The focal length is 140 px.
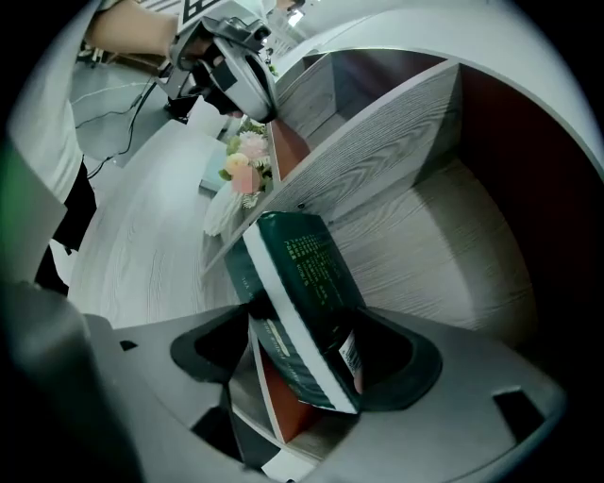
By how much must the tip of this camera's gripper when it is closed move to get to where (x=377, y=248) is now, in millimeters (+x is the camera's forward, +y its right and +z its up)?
(86, 116, 40)

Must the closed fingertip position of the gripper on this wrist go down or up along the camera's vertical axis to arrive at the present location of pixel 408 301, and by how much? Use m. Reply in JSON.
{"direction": "down", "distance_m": 0.028}

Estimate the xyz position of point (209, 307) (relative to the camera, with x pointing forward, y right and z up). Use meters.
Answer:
(0.300, -0.236, -0.170)

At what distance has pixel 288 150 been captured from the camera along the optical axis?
0.729ft

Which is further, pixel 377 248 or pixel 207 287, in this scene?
pixel 207 287

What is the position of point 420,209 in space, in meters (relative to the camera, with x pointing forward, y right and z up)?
(0.158, 0.159, 0.040)

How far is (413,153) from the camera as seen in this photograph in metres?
0.120

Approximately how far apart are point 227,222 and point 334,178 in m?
0.302

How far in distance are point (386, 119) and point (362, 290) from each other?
0.210 m

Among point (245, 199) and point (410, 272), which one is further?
point (245, 199)

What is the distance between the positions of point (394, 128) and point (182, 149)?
2.283ft

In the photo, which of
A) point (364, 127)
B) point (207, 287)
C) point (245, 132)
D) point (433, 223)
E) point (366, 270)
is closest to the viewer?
point (364, 127)

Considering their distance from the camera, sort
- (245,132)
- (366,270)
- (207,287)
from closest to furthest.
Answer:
(366,270)
(245,132)
(207,287)

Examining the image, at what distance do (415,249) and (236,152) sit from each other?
323 millimetres

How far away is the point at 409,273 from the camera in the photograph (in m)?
0.159

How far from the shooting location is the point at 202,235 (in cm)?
36.8

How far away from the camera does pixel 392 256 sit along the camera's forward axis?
177 mm

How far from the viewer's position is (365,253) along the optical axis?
0.670 ft

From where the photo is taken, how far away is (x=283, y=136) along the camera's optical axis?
24.9cm

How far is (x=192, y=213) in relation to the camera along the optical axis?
36.8 cm

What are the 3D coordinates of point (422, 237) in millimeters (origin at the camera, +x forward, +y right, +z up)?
(154, 156, 3)

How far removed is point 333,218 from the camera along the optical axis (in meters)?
0.211

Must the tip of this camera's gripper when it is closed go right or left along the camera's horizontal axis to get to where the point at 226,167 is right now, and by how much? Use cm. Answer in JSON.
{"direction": "left", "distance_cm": 11.9}

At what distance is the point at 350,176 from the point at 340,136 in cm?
4.9

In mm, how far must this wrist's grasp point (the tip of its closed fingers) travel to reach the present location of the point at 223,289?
328

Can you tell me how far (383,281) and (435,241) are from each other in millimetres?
87

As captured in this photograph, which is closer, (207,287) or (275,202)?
(275,202)
